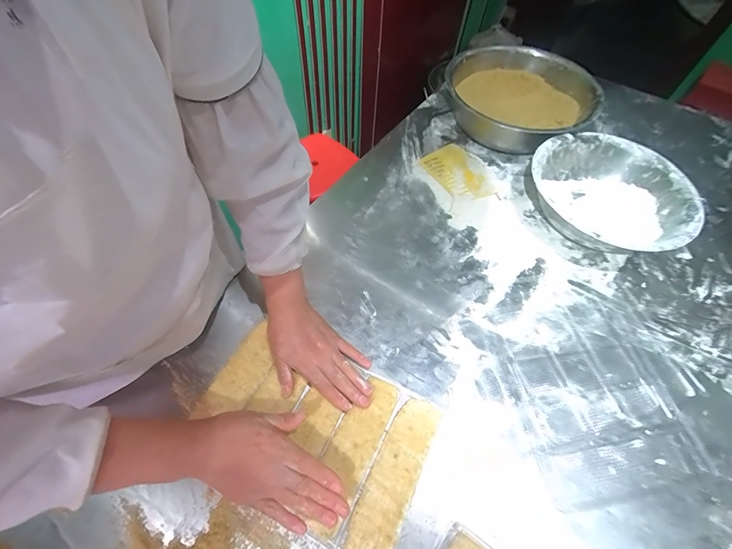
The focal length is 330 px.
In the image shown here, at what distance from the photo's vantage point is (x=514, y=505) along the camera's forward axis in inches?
15.78

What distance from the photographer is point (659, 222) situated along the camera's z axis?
1.990 ft

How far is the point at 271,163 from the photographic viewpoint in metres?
0.348

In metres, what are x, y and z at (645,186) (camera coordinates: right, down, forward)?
(0.552, -0.175, 0.650)

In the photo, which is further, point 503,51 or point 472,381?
point 503,51

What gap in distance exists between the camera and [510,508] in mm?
399

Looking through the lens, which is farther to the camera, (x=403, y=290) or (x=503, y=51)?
(x=503, y=51)

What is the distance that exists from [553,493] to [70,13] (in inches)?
23.77

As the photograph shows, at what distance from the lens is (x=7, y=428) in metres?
0.251

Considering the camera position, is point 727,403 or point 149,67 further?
point 727,403

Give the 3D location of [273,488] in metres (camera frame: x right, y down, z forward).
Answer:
(-0.100, 0.230, 0.354)

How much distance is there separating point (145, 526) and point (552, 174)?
87.3cm

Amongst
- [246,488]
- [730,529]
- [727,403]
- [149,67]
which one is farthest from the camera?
[727,403]

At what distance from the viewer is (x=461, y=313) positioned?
0.532m

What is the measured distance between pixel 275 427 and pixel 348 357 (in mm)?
137

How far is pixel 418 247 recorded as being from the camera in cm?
60.1

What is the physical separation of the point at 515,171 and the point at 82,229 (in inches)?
29.39

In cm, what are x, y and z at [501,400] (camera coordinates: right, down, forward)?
(19.4, 18.0, 47.1)

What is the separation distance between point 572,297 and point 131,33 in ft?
2.080

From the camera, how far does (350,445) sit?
42.2cm

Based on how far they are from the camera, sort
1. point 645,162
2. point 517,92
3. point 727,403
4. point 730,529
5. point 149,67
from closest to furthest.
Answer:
point 149,67
point 730,529
point 727,403
point 645,162
point 517,92

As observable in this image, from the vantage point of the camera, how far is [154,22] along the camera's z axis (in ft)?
0.678

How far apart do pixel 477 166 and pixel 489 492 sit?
599mm
